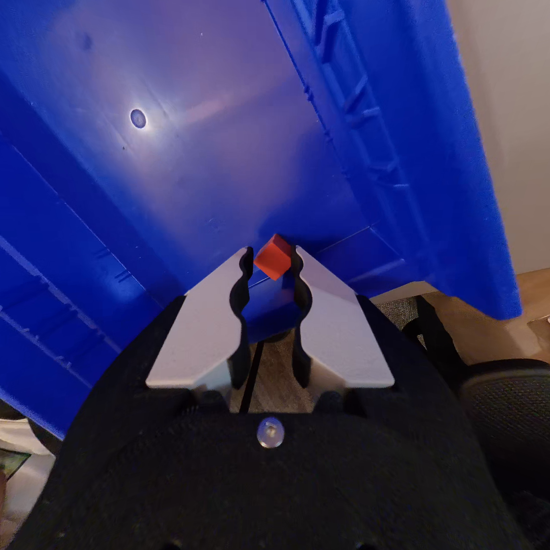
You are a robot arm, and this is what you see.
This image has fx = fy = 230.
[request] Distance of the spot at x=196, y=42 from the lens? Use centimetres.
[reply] about 12.2 centimetres
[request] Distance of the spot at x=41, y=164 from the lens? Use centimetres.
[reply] about 16.4 centimetres
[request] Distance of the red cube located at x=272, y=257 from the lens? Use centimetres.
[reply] about 14.3 centimetres
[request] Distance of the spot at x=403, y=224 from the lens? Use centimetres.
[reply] about 9.0 centimetres
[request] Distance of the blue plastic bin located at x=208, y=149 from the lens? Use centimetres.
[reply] about 14.5 centimetres
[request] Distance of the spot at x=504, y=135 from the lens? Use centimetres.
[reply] about 12.3 centimetres
